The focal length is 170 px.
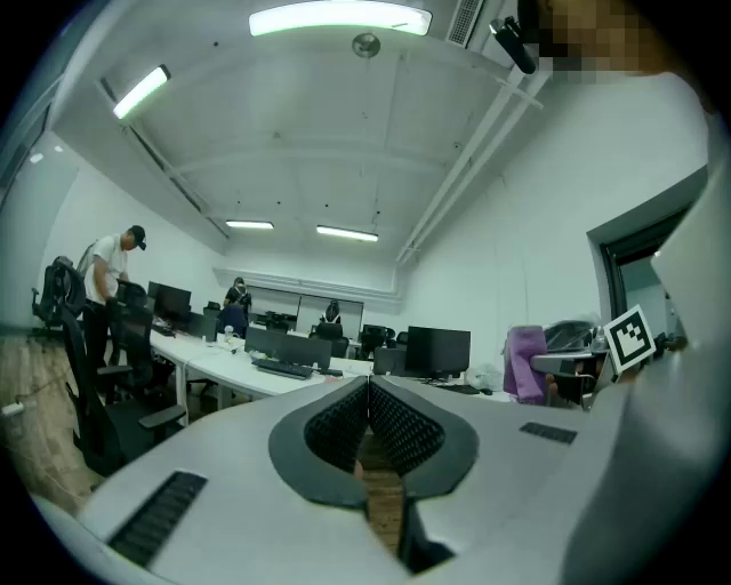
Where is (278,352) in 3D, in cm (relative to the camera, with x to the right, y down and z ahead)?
(-76.7, 52.7, 135.6)

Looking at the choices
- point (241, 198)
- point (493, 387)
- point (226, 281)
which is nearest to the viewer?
point (493, 387)

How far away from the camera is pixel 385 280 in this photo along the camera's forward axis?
4.33 m

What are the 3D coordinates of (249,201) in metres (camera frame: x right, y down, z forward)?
(-2.608, -2.013, 3.158)

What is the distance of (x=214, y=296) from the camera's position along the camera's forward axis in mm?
3973

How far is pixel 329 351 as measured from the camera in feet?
4.57

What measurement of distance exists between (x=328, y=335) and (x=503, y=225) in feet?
7.59

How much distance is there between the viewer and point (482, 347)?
149.6cm

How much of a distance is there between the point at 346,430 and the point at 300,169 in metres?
3.34

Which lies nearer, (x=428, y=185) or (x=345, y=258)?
(x=428, y=185)

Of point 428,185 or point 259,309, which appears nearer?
point 428,185

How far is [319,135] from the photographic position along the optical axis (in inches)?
73.44

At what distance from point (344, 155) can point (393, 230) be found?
1.92 m

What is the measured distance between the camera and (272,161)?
2.23 metres

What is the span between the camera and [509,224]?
4.214ft

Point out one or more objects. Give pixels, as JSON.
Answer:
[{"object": "cloth", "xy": [525, 365]}]

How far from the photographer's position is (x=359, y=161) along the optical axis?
7.324 ft

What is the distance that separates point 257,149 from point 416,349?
336.6 centimetres
